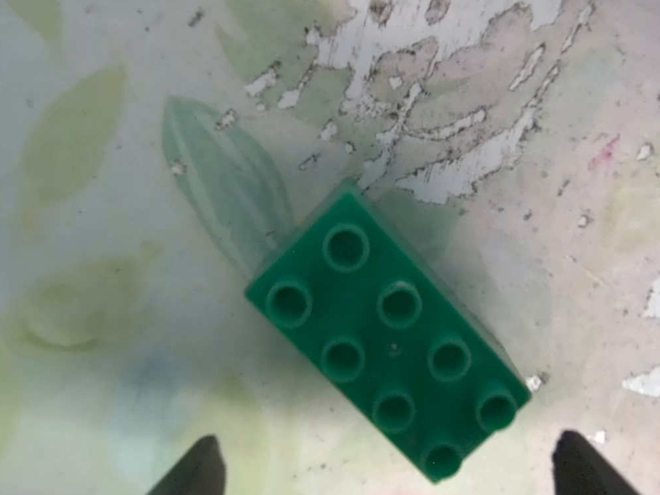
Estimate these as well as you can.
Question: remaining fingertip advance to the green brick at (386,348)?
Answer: Around 7 millimeters forward.

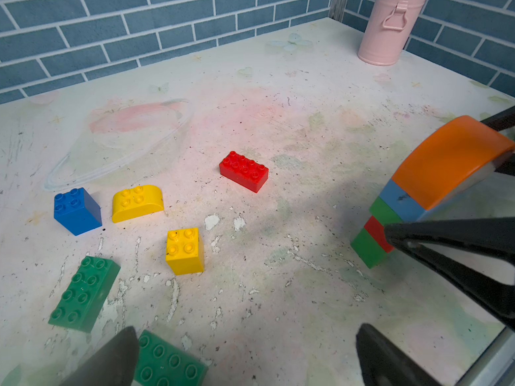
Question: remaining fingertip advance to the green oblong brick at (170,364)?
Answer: Around 45 millimeters forward.

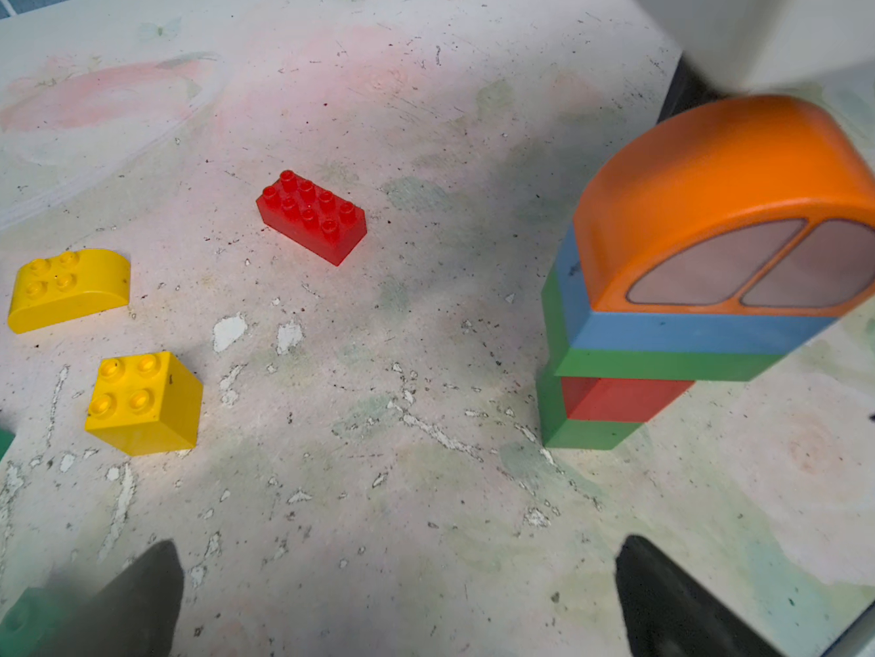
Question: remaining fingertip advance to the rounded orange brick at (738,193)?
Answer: Around 26 millimeters forward.

